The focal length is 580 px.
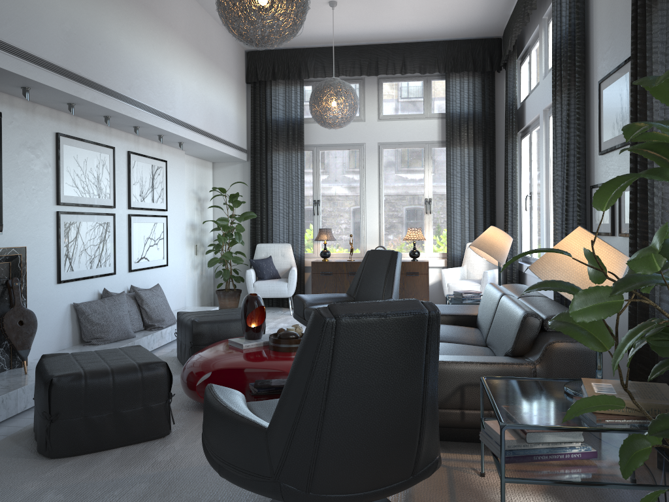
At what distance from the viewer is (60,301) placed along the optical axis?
420 cm

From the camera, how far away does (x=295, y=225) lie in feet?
24.1

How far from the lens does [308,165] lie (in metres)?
7.49

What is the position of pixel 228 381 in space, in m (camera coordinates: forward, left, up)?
(3.78, 0.69, -1.00)

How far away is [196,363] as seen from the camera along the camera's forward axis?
3.27m

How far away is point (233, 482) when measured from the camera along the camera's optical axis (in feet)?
5.92

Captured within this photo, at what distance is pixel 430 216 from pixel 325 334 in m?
5.85

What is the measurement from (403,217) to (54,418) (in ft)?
17.3

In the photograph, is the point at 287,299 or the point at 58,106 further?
the point at 287,299

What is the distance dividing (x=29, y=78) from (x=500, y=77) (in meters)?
5.47

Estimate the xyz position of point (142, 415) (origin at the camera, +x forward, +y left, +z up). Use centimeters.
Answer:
(276, 92, -89)

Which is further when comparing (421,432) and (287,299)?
(287,299)

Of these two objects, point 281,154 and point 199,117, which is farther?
point 281,154

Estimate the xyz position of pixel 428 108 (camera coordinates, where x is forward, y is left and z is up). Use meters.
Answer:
(7.24, -1.18, 1.49)

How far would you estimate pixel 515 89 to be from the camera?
6234mm

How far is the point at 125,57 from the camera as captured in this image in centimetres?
439

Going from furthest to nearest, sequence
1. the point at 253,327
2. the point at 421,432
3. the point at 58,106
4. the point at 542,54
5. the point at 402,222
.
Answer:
the point at 402,222 > the point at 542,54 > the point at 58,106 > the point at 253,327 > the point at 421,432

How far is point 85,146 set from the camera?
4.51 metres

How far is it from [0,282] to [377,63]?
5.03 metres

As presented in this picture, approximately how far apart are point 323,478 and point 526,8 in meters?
4.80

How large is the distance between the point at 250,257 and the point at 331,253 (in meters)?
1.05

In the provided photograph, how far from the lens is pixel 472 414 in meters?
2.50

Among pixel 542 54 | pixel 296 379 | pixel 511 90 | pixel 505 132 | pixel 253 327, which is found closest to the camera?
pixel 296 379
